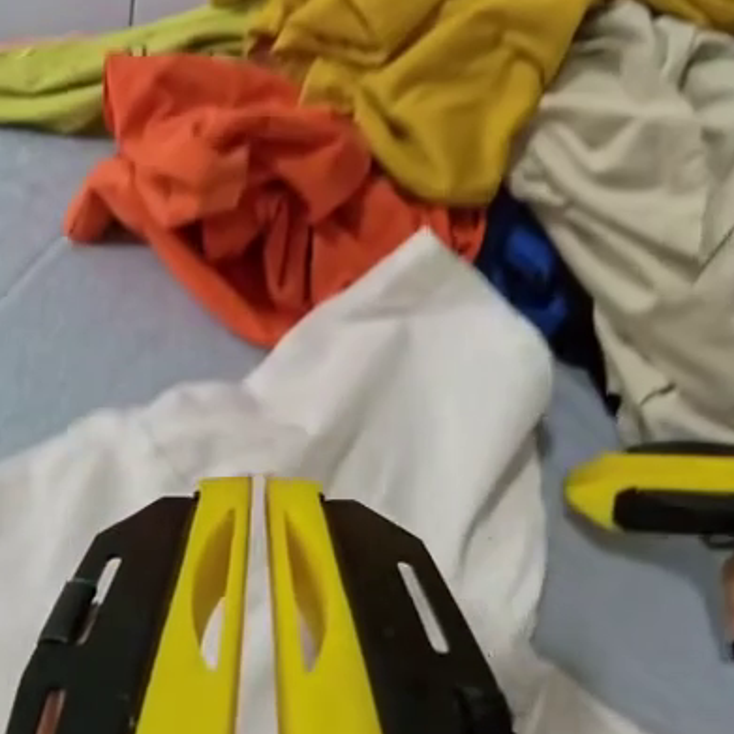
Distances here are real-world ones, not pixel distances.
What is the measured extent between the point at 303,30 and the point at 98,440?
0.346 meters

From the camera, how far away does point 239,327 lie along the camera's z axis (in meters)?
0.356

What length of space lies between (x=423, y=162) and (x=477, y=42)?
0.327ft

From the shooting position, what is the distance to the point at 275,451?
0.272 m

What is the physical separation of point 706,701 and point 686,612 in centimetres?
8.1

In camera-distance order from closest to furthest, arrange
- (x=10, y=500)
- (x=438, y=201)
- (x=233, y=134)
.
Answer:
(x=10, y=500) < (x=233, y=134) < (x=438, y=201)

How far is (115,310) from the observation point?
0.343m

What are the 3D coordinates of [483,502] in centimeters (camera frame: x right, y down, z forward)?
(7.2, 7.9, 31.5)

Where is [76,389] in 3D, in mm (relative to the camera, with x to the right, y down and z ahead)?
(-177, 8, 294)

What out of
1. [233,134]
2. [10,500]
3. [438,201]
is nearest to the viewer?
[10,500]

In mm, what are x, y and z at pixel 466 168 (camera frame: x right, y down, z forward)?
(74, -144, 378)

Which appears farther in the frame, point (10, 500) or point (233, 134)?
point (233, 134)

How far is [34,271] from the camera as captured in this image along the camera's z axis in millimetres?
339

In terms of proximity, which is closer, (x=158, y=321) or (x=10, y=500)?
(x=10, y=500)

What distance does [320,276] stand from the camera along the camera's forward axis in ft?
1.242

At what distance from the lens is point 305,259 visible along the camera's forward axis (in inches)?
14.88

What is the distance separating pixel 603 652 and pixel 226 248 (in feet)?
1.306

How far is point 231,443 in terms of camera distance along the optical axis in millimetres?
266

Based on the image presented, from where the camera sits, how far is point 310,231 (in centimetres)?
37.6

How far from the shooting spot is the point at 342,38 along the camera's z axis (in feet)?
1.248

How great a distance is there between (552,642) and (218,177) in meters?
0.364

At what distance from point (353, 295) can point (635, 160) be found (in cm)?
22.0

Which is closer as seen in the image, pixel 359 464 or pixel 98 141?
pixel 359 464
